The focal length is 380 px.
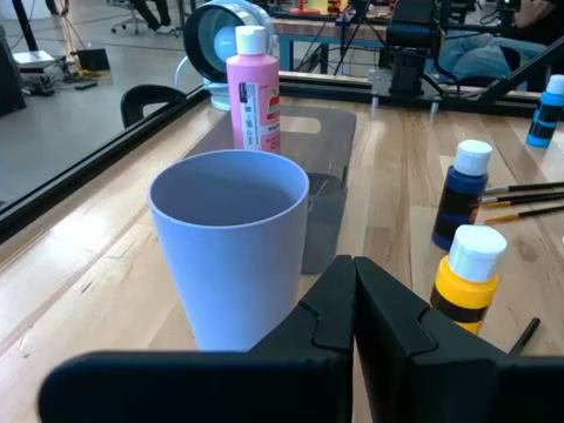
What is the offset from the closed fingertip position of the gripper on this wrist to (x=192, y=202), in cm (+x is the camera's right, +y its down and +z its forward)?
(-7.0, -2.5, 10.8)

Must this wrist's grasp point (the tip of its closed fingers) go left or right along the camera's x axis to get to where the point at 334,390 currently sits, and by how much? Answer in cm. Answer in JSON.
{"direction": "left", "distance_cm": 1.6}

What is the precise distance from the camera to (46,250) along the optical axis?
1.168 feet

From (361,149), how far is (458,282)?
1.169 feet

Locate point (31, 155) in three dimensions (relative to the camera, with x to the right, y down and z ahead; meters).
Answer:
(-1.662, -0.372, 2.693)

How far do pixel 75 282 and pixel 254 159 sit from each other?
0.657 ft

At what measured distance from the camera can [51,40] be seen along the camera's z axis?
4541 mm

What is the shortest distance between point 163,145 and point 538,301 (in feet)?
1.593

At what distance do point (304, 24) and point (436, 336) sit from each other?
186.5cm

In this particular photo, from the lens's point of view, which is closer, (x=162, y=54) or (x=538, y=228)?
(x=538, y=228)

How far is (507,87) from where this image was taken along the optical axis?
63.5cm

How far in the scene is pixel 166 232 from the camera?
0.170 meters

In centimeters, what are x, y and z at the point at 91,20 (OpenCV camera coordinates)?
(-246.3, -248.2, 518.6)

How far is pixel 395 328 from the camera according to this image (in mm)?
64

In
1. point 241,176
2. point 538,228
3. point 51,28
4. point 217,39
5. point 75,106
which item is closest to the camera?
point 241,176

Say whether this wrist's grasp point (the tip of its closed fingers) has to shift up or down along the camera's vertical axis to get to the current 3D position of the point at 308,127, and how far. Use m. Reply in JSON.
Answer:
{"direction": "up", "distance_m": 0.118}

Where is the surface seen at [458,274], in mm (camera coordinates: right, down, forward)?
(97, 35, 200)

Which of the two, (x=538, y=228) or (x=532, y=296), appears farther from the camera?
(x=538, y=228)

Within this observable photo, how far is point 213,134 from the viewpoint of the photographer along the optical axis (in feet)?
1.889

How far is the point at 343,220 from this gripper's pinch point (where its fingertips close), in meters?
0.282

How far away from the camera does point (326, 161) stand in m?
0.460

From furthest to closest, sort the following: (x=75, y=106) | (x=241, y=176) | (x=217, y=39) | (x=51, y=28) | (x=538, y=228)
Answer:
(x=51, y=28) > (x=75, y=106) > (x=217, y=39) > (x=538, y=228) > (x=241, y=176)

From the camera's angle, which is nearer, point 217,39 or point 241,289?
point 241,289

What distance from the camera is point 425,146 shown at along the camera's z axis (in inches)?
21.43

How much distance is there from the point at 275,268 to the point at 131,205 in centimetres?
28.7

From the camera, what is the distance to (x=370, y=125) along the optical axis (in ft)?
2.016

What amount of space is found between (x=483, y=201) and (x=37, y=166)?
2.790 meters
